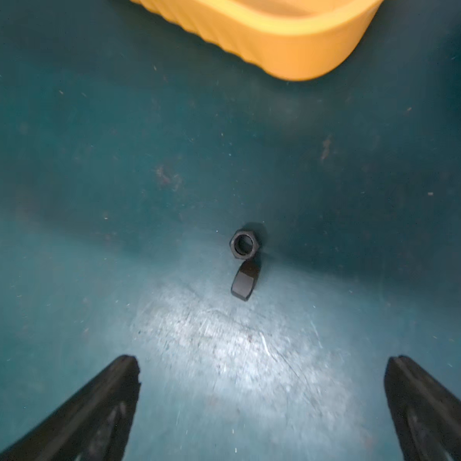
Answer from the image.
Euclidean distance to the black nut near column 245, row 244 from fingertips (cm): 8.9
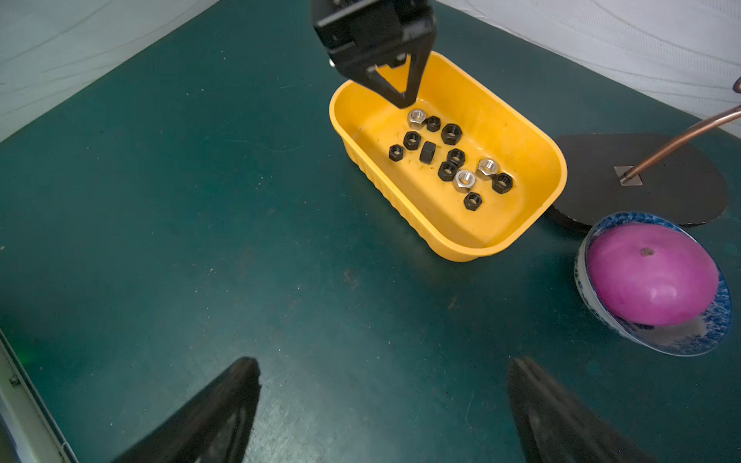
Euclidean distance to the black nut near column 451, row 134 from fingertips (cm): 32.2
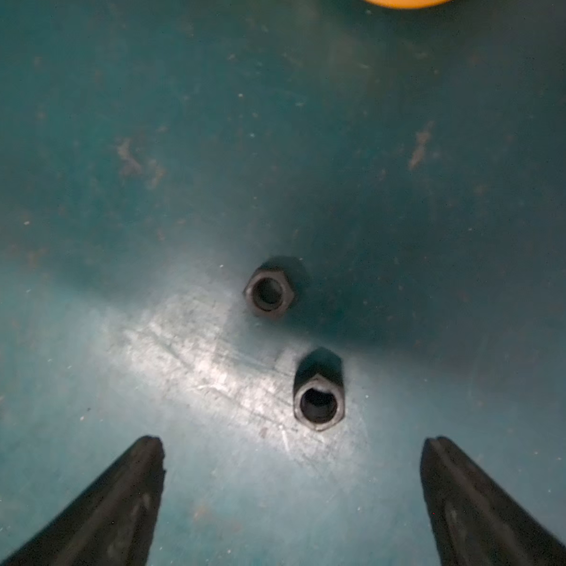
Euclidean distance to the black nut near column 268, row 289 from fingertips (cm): 5.8
